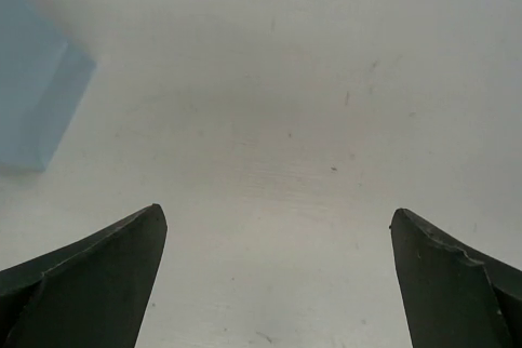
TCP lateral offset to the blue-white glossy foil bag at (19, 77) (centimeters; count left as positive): 20.2
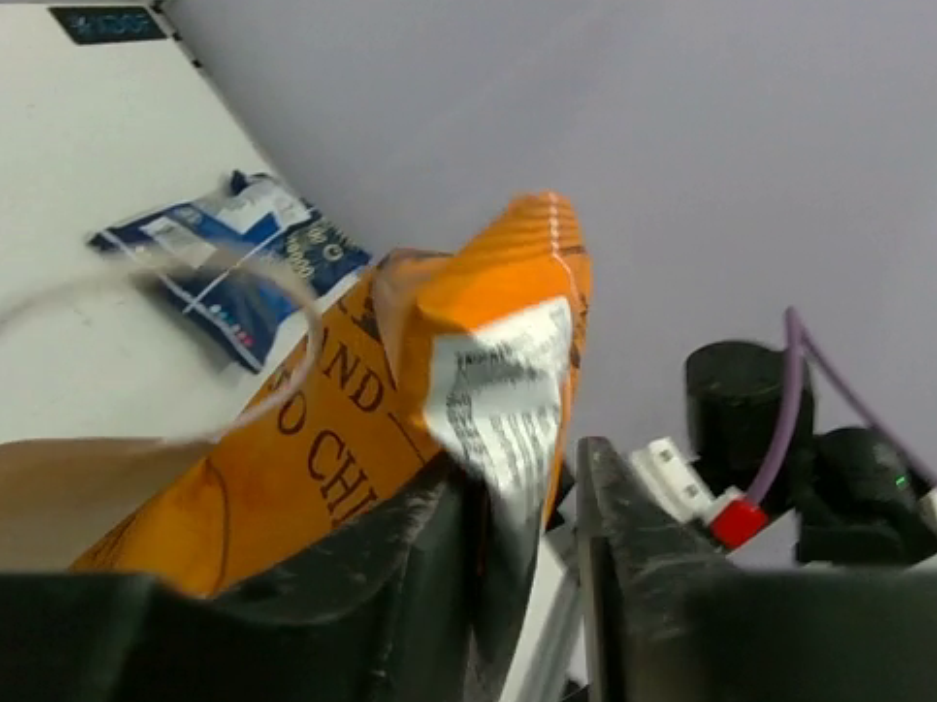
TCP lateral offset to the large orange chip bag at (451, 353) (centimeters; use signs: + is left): 1.1
